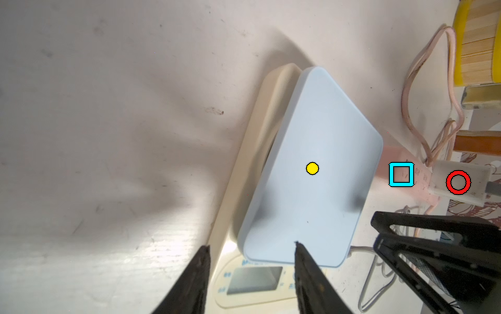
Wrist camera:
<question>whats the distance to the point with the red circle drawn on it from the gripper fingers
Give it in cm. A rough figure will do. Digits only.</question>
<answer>36</answer>
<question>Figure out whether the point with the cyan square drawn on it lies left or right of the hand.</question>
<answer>right</answer>
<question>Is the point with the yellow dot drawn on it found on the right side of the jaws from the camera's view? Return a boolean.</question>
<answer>true</answer>
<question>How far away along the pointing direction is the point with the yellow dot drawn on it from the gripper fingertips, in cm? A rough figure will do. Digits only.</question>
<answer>4</answer>
